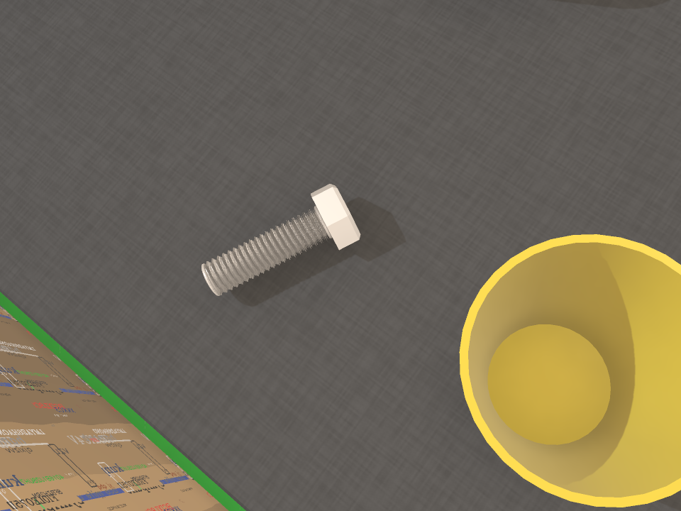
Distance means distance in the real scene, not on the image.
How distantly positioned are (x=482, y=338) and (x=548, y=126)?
0.150 metres

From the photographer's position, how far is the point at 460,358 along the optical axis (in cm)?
22.4

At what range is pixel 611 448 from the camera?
26.7cm

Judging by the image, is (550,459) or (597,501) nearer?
(597,501)

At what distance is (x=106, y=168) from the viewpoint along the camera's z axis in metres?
0.387

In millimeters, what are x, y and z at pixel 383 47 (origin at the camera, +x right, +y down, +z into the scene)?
(26, -124, 380)

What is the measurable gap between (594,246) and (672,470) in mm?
79

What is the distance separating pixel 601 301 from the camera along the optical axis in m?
0.274

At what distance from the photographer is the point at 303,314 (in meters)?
0.345

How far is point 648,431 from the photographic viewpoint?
254 mm

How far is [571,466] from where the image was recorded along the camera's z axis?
0.255m

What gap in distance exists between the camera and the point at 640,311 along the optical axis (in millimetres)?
258

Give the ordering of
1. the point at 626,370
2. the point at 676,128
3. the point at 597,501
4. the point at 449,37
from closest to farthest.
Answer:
the point at 597,501 → the point at 626,370 → the point at 676,128 → the point at 449,37

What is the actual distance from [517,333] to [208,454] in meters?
0.171

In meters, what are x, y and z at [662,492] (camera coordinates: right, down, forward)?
(0.103, 0.076, 0.204)

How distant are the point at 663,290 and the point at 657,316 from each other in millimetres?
19
